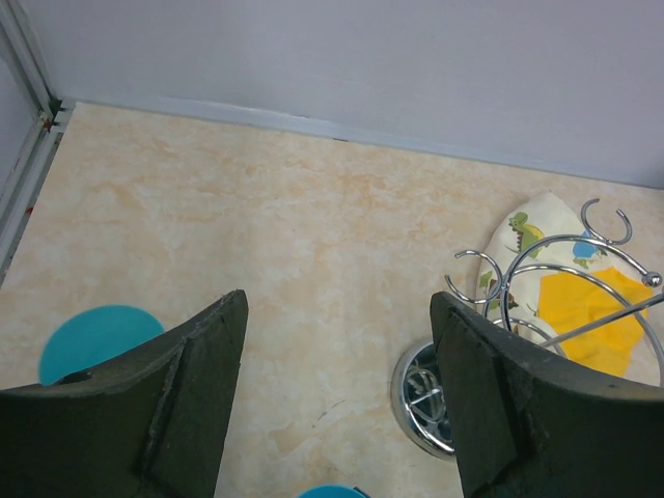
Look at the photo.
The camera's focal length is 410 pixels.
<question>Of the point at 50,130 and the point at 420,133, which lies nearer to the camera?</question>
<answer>The point at 50,130.</answer>
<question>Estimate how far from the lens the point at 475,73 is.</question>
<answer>60.3 centimetres.</answer>
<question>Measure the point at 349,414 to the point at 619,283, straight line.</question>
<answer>47.8 centimetres.</answer>
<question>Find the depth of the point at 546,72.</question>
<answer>60.4 centimetres.</answer>
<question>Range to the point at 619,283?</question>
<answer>62.8 centimetres.</answer>
